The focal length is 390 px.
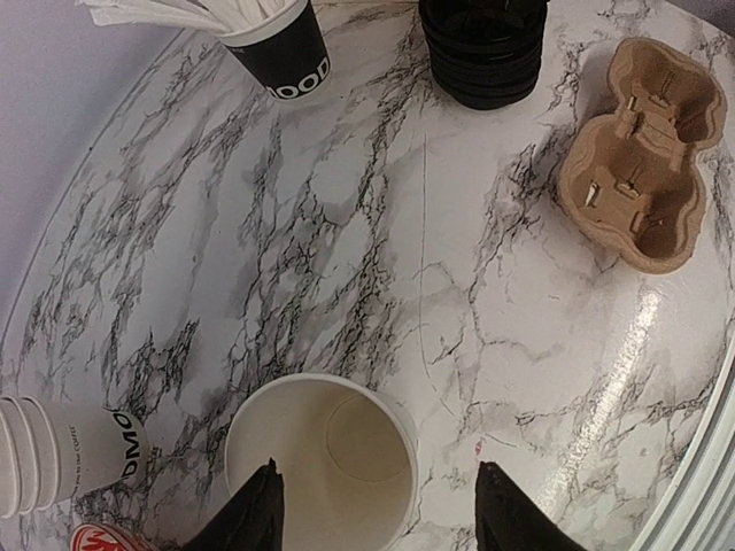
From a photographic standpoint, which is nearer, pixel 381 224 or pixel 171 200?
pixel 381 224

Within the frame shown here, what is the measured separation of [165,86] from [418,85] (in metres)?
0.317

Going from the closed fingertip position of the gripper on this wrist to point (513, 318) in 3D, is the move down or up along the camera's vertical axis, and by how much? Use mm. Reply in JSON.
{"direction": "up", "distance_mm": 30}

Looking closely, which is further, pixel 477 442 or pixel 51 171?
pixel 51 171

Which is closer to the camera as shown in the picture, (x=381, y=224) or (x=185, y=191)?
(x=381, y=224)

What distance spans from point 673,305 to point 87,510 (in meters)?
0.575

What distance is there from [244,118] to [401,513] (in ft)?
1.160

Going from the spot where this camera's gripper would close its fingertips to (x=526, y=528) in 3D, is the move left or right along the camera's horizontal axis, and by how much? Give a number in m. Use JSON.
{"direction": "right", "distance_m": 0.028}

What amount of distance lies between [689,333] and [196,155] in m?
0.456

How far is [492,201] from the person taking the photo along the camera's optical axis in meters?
0.270

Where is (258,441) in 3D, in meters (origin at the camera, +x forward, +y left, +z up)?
(0.167, 0.055, -0.074)

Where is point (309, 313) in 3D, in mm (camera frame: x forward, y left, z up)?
(280, 48, -22)

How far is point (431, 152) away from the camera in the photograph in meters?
0.289

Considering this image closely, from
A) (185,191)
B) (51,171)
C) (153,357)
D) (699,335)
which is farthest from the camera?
(51,171)

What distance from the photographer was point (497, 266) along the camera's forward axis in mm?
258

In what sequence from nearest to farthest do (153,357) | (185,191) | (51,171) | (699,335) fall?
(699,335) → (153,357) → (185,191) → (51,171)

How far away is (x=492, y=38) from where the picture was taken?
22.4cm

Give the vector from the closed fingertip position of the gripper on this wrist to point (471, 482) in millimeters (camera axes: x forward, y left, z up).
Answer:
(136, -63, -79)

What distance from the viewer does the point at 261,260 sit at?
0.300 m

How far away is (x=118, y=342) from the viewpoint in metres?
0.317

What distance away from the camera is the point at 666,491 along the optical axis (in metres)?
0.194

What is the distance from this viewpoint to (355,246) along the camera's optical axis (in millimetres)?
285

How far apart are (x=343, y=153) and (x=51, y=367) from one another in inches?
16.16

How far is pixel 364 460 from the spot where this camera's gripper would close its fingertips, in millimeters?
163

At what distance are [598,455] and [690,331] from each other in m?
0.113

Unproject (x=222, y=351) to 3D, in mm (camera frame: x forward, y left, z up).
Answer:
(289, 121, -54)

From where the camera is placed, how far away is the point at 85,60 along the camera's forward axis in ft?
1.148
